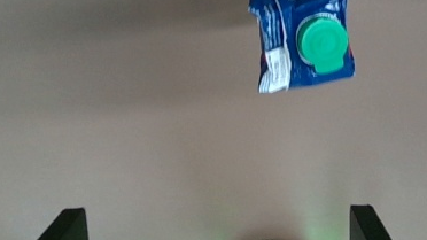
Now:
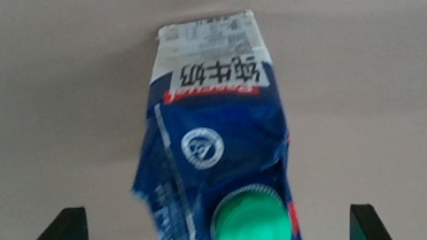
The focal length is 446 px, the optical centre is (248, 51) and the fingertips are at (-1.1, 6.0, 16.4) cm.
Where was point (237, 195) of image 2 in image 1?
[313, 18]
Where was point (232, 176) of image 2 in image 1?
[310, 5]
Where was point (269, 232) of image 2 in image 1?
[333, 41]
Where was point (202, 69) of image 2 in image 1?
out of view
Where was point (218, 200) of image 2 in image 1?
[301, 19]
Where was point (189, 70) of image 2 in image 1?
out of view
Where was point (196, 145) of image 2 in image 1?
out of view
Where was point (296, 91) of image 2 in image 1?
out of view
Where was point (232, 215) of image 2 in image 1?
[310, 28]
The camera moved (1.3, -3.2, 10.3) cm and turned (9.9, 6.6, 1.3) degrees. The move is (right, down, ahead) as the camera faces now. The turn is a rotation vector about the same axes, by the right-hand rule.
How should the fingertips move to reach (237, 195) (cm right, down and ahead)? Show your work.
Same point in image 1: (313, 18)
Lens distortion: small
With the camera's turn undone = (313, 18) rotated by (-9.9, -6.6, -1.3) degrees = (261, 94)
Parallax in y = 94 − 195 = -101 px
Pixels from centre = 94 − 51 = 43 px
Depth = (focal length × move down − pixels from centre × move ahead) / parallax = (446 × (-3.2) − 43 × 10.3) / (-101) = (-1427.2 − 442.9) / (-101) = -1870.1 / (-101) = 18.5 cm
Right of the camera = (x − centre x) × depth / focal length = (237 − 248) × 18.5 / 446 = -0.5 cm
Down from the camera = (y − centre y) × depth / focal length = (195 − 51) × 18.5 / 446 = 6.0 cm
Offset = (right, down, depth) − fingertips = (-0.5, 6.0, 18.5) − (-1.1, 6.0, 16.4) = (0.6, 0.0, 2.1) cm
Would the fingertips close on that exact spot? no
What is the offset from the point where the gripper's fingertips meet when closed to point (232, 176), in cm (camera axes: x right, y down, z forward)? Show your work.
Same point in image 1: (310, 5)
Lens distortion: small
With the camera's turn undone = (310, 5) rotated by (-9.9, -6.6, -1.3) degrees = (258, 82)
Parallax in y = 82 − 176 = -94 px
Pixels from centre = 82 − 51 = 31 px
Depth = (focal length × move down − pixels from centre × move ahead) / parallax = (446 × (-3.2) − 31 × 10.3) / (-94) = (-1427.2 − 319.3) / (-94) = -1746.5 / (-94) = 18.6 cm
Right of the camera = (x − centre x) × depth / focal length = (232 − 248) × 18.6 / 446 = -0.7 cm
Down from the camera = (y − centre y) × depth / focal length = (176 − 51) × 18.6 / 446 = 5.2 cm
Offset = (right, down, depth) − fingertips = (-0.7, 5.2, 18.6) − (-1.1, 6.0, 16.4) = (0.4, -0.8, 2.2) cm
Would the fingertips close on that exact spot? no
